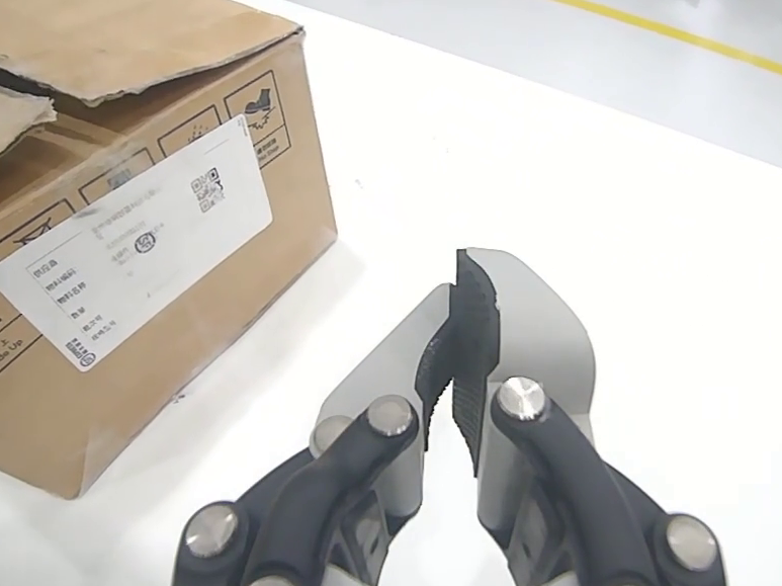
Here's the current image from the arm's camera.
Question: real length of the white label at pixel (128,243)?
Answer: Around 127 mm, longest side.

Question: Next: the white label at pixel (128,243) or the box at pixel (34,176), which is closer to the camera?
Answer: The box is closest.

